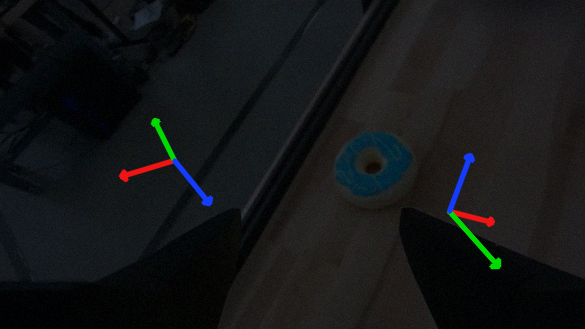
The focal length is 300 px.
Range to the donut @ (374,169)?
31 cm
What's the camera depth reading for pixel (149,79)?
248 cm
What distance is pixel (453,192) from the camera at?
27 cm
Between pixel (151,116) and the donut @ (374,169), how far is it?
224 cm
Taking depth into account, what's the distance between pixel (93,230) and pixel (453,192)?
210 cm
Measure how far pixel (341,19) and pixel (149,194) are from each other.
164 cm
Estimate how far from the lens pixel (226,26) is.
244 cm
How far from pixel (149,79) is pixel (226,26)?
80 cm
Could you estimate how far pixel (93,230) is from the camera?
180 cm
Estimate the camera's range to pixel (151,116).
219 cm
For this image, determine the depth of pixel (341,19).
191 cm
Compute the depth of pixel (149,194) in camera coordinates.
177 cm
